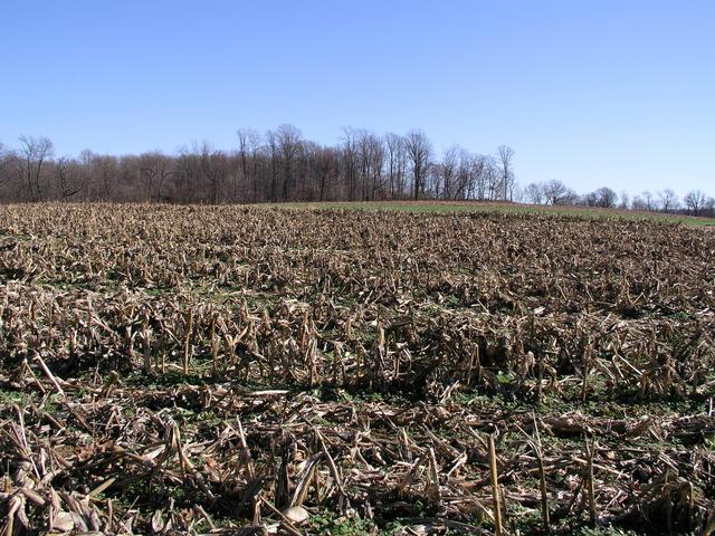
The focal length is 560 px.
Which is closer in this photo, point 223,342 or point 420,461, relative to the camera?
point 420,461

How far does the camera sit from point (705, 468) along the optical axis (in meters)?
4.00

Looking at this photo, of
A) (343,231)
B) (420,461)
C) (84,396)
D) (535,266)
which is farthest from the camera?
(343,231)

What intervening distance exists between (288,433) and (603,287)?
9.07 metres

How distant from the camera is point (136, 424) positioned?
4375 millimetres

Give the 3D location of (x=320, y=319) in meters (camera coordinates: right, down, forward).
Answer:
(-0.53, 0.73, 7.86)

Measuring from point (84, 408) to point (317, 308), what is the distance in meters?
3.97

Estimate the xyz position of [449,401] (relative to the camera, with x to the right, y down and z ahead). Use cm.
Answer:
(89, 128, 535)

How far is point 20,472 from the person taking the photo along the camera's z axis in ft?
10.9

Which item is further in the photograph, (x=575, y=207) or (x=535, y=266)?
(x=575, y=207)

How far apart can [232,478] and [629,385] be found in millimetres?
4342

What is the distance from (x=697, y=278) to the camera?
12242 millimetres

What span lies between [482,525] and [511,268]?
36.3ft

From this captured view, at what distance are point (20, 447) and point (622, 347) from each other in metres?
6.29

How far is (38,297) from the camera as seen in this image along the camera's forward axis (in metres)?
7.44

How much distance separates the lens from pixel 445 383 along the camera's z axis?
5680 millimetres

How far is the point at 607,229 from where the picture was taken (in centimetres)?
2641

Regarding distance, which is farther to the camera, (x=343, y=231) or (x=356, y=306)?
(x=343, y=231)

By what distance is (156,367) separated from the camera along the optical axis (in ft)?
19.8

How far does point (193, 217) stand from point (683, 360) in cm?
2355

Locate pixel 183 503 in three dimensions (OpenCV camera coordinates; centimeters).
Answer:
(-111, 150, 356)

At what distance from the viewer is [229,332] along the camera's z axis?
6.79 metres

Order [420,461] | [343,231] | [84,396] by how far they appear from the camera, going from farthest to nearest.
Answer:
[343,231], [84,396], [420,461]
